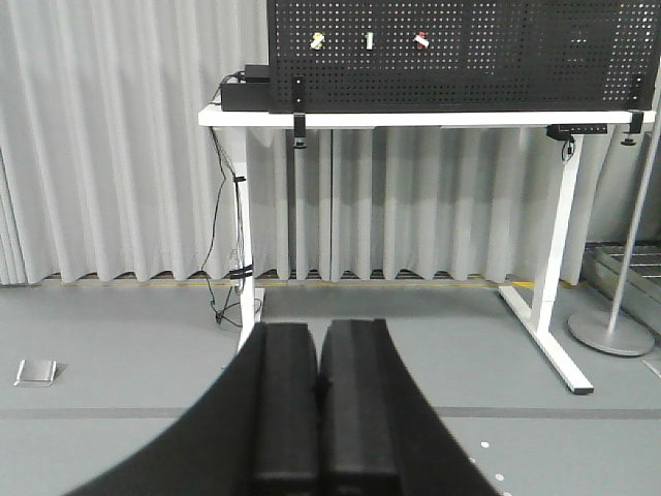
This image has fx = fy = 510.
- Please tell me the depth of the spot at pixel x=648, y=397 as seen from the camera. Give it in m.
- 1.5 m
- I'm checking: the table @ x=413, y=118 further than 2 m from the camera? Answer yes or no.
- No
- Does the spot at pixel x=489, y=236 appear deeper in the image than the spot at pixel x=117, y=42? Answer yes or no.
- Yes
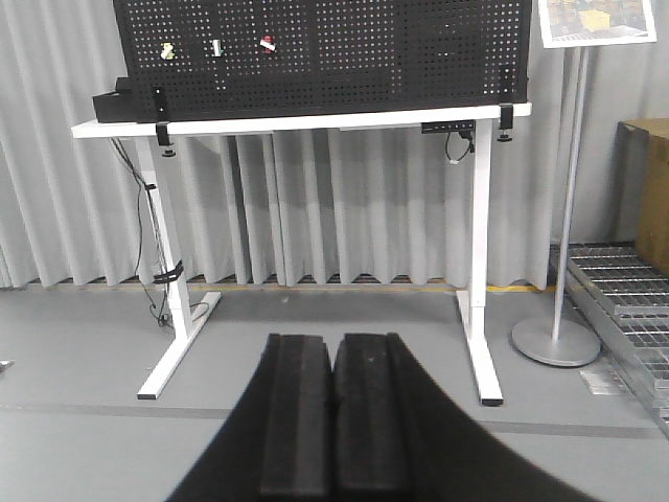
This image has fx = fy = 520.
- Please tell me the depth of the pegboard @ x=315, y=63 as seen from the camera. Give it in m.
- 1.3 m
- I'm checking: the spot at pixel x=320, y=429 further than 0.19 m from the camera? Answer yes or no.
- No
- Does the spot at pixel x=305, y=56 appear deeper in the image than the spot at pixel x=42, y=132? Answer yes or no.
- No
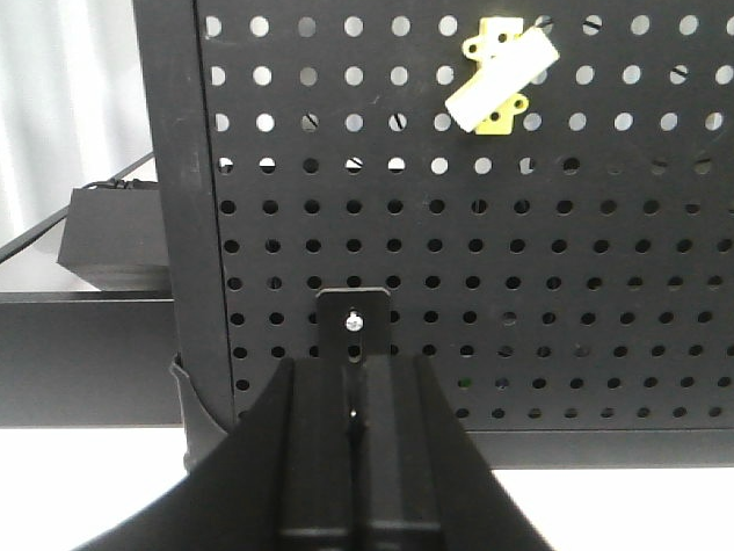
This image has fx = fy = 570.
- Please tell me the depth of the yellow-white switch @ x=496, y=72 as seen from the camera. Give it in m.
- 0.2 m
- I'm checking: the panel @ x=575, y=287 further than 0.13 m from the camera? Answer yes or no.
- Yes
- Does the spot at pixel x=259, y=324 appear deeper in the image than the spot at pixel x=292, y=458? Answer yes or no.
- Yes
